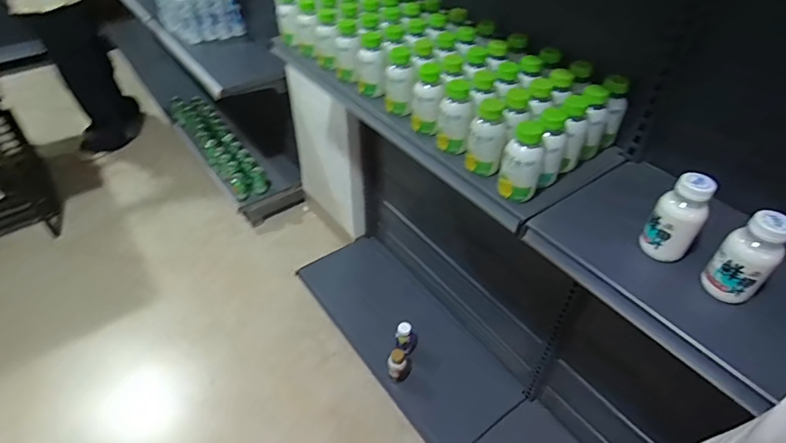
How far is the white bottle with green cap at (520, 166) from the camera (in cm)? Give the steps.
Opposite edges: (531, 119), (513, 201)
Physical span ≈ 13.1 cm
Span in pixels = √((531 − 513)² + (201 − 119)²) = 84 px
Focal length ≈ 470 px
Distance = focal length × physical span ÷ span in pixels = 470 × 13.1 ÷ 84 = 73.3 cm
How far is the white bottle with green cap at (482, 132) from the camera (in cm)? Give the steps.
Opposite edges: (494, 97), (480, 175)
Physical span ≈ 13.2 cm
Span in pixels = √((494 − 480)² + (175 − 97)²) = 79 px
Distance = focal length × physical span ÷ span in pixels = 470 × 13.2 ÷ 79 = 78.5 cm
